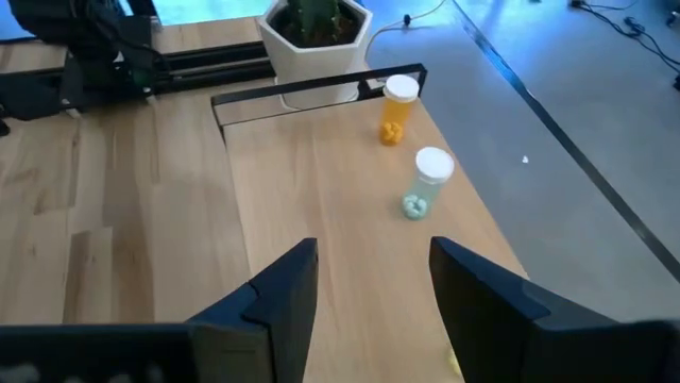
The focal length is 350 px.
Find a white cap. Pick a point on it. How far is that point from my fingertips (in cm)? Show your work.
Where the fingertips would meet: at (380, 250), depth ≈ 10.9 cm
White cap: at (436, 165), depth ≈ 22.8 cm
Ahead = object depth - fingertip depth = 22.8 - 10.9 = 11.9 cm
Right of the fingertips ≈ 4.8 cm
Down from the fingertips ≈ -3.6 cm
Total distance = √(ahead² + right² + down²) = √(11.9² + 4.8² + (-3.6)²) = 13.3 cm
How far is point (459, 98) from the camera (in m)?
1.855
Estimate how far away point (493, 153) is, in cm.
165.9
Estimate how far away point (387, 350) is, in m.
0.220
